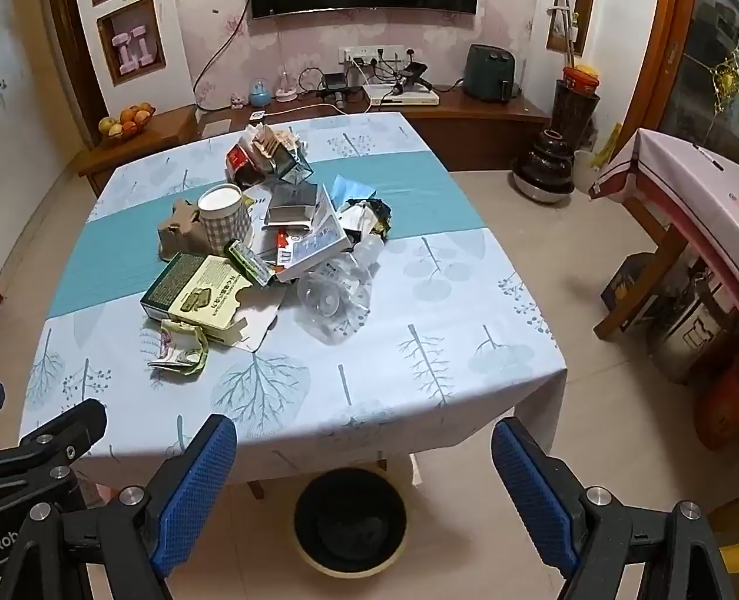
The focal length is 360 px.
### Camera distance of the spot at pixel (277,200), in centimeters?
45.2

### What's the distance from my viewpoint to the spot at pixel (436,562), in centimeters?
74.6

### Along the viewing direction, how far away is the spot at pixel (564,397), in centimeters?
105.0

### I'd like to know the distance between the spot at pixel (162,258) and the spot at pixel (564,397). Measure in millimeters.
1181

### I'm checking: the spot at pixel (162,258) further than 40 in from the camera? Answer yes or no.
No.

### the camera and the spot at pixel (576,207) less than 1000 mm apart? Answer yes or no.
No.

